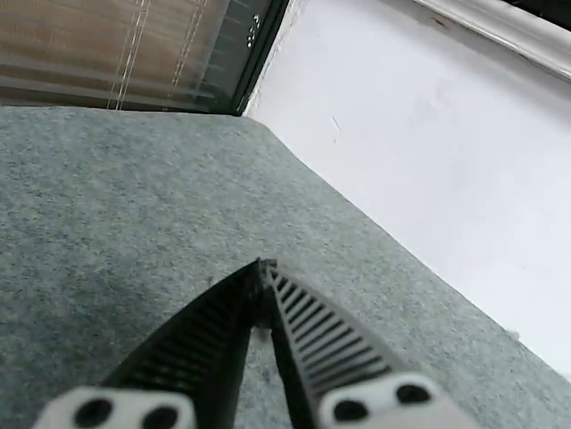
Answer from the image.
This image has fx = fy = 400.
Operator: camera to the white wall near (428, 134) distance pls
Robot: 47.3 centimeters.
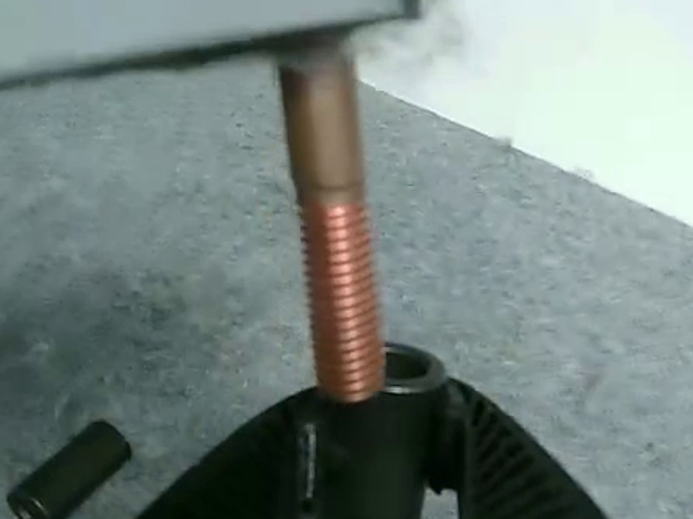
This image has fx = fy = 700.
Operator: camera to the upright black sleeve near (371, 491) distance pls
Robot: 11.8 centimeters.
